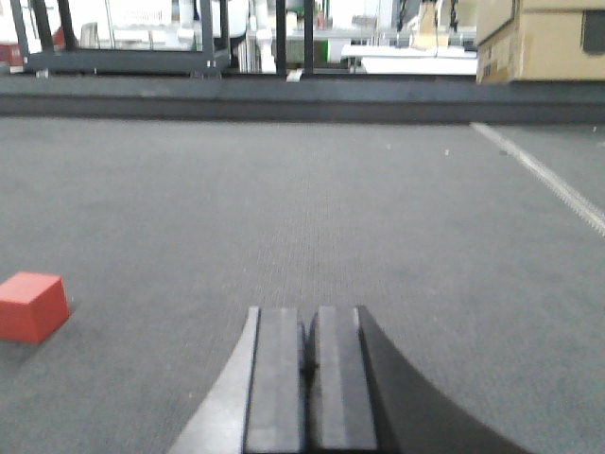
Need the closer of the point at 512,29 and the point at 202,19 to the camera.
point at 512,29
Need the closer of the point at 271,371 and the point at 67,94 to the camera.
point at 271,371
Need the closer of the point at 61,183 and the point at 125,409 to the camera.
point at 125,409
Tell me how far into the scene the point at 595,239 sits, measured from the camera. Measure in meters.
0.480
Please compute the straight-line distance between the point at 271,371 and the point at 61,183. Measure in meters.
0.628
